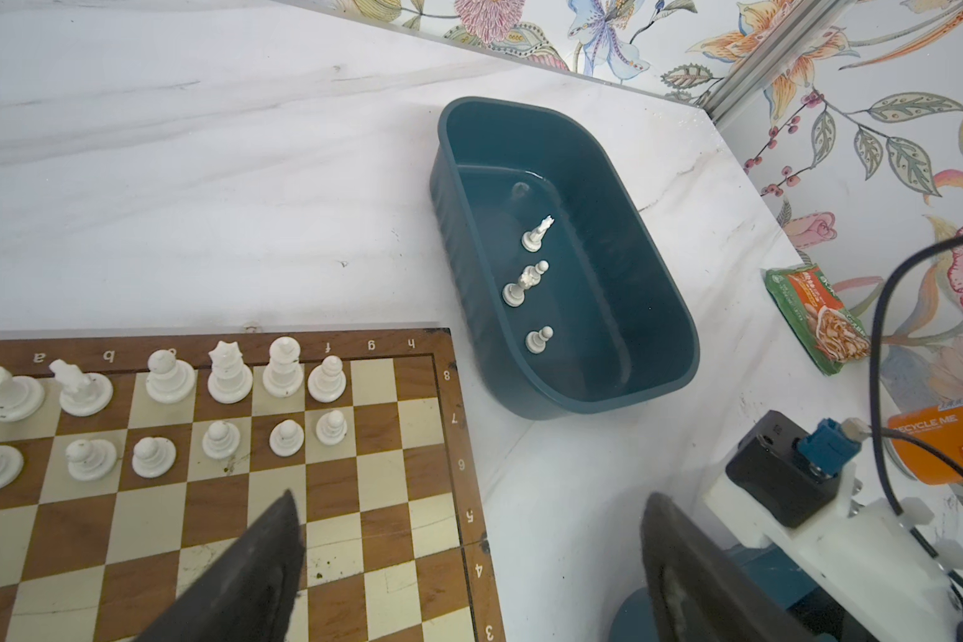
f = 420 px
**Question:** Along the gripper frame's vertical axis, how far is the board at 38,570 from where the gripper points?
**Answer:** The gripper should go 0.079 m down.

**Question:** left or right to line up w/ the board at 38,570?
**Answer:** I'd say left.

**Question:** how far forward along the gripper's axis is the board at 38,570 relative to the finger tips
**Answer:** Approx. 0.039 m.

